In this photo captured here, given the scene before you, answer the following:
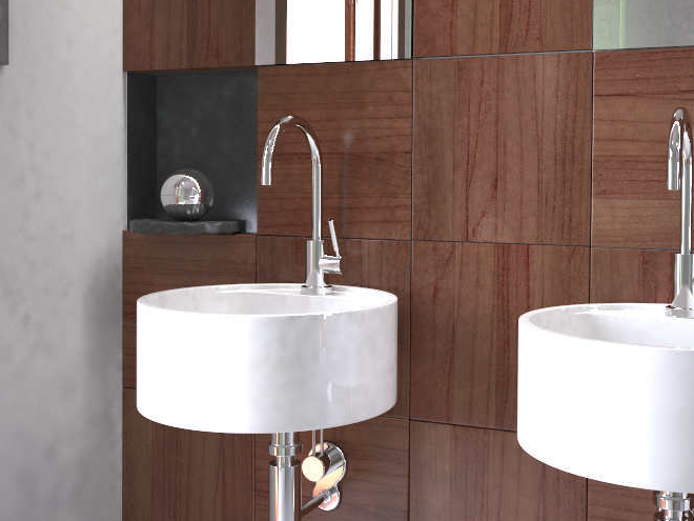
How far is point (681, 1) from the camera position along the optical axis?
140 cm

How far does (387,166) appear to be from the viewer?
5.40 feet

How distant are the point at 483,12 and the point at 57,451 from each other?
1.11 meters

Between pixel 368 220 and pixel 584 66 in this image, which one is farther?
pixel 368 220

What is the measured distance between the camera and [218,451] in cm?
185

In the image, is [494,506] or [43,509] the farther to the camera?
[43,509]

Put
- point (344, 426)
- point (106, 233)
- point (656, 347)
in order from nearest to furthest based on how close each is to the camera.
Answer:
point (656, 347) → point (344, 426) → point (106, 233)

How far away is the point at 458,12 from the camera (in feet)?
5.14

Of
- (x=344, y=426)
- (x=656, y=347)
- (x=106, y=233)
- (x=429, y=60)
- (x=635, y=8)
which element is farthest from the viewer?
(x=106, y=233)

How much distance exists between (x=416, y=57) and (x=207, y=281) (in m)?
0.60

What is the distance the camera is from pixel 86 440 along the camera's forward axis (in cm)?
186

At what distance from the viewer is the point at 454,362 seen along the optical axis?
5.31 ft

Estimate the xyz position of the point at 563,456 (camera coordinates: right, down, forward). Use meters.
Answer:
(0.27, 0.24, 1.15)

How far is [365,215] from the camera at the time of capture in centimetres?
167

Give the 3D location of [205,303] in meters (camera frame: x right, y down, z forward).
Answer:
(-0.25, 0.08, 1.68)

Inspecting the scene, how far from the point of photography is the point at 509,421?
1.58 m

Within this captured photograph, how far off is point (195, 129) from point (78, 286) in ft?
1.32

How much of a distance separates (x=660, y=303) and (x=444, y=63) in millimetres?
541

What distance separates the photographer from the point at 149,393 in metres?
1.42

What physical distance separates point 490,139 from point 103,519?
108 cm

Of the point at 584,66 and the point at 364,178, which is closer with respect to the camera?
the point at 584,66

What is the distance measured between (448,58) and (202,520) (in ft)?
3.31

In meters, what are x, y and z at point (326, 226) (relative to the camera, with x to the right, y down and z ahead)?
(-0.04, -0.06, 1.71)
